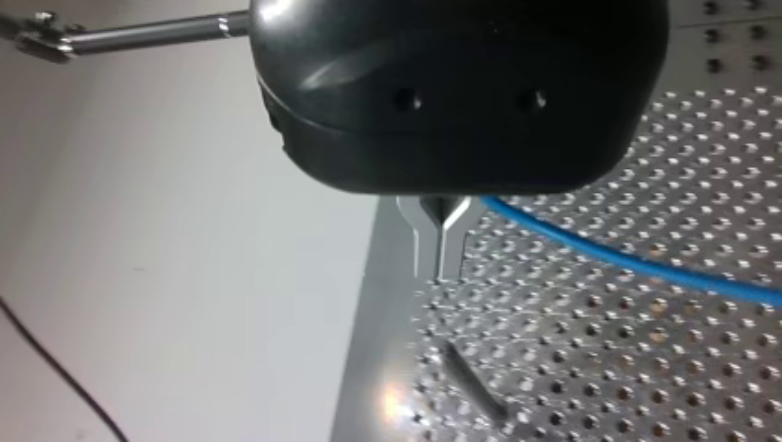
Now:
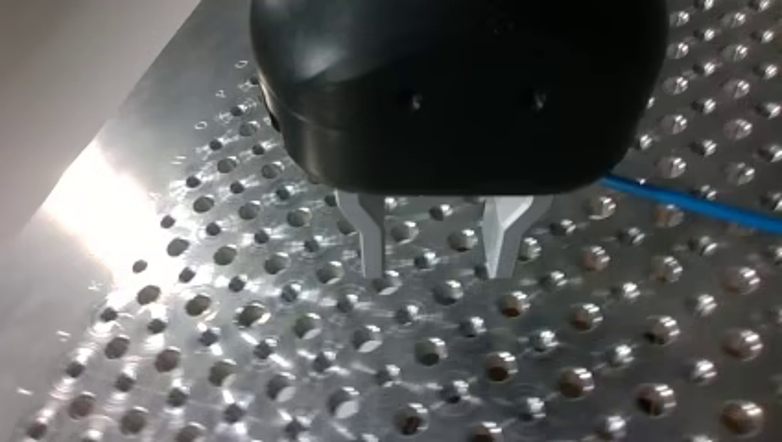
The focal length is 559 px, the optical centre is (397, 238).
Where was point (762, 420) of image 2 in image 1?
out of view
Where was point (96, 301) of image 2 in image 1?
out of view
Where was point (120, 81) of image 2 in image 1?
[321, 414]
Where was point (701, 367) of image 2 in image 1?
out of view
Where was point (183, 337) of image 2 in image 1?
out of view
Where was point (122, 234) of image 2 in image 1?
out of view
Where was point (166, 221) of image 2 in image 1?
out of view
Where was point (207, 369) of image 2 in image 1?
out of view
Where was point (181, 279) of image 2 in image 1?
out of view
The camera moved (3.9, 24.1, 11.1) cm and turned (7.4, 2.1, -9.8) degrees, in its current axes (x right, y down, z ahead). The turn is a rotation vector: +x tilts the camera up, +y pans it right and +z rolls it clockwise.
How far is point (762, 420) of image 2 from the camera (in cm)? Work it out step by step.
Match in image 1: out of view, so can't triangulate
Depth by eye ~ 13.9 cm
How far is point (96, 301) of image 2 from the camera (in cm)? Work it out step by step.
Match in image 1: out of view, so can't triangulate
Depth by eye ~ 19.7 cm
